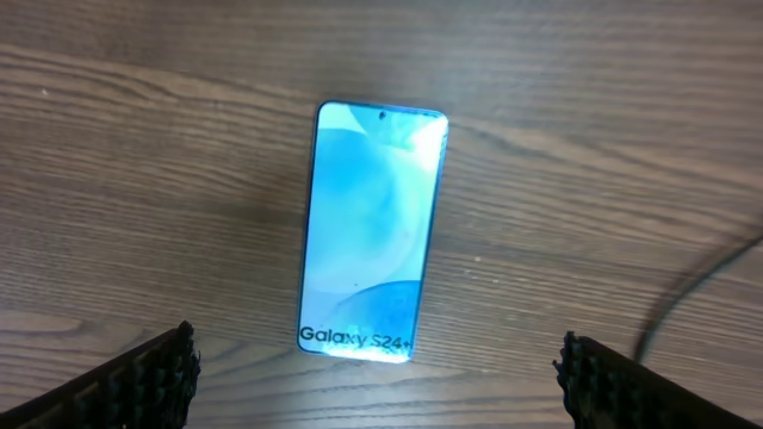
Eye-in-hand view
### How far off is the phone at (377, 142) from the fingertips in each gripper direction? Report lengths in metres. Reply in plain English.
0.002 m left, 0.012 m up and 0.147 m forward, relative to the hand.

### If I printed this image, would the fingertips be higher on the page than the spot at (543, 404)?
Yes.

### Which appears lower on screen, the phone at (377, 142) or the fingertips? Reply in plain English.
In the image, the fingertips appear lower than the phone at (377, 142).

